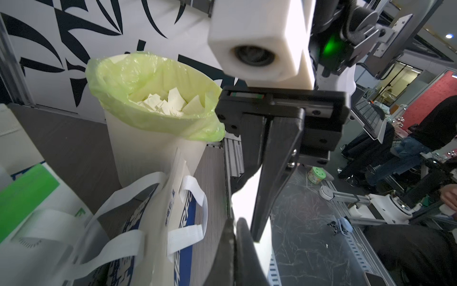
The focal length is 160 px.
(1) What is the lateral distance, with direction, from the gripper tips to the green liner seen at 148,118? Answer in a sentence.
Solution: The left/right displacement of the green liner seen at 148,118 relative to the tool tip is 14.3 cm left.
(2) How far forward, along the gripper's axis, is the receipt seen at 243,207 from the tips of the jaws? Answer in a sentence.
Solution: The gripper's remaining advance to be level with the receipt seen at 243,207 is 0.7 cm.
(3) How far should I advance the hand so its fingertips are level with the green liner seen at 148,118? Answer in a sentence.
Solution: Depth-wise, along the approach, the green liner seen at 148,118 lies in front of the fingers by 19.1 cm.
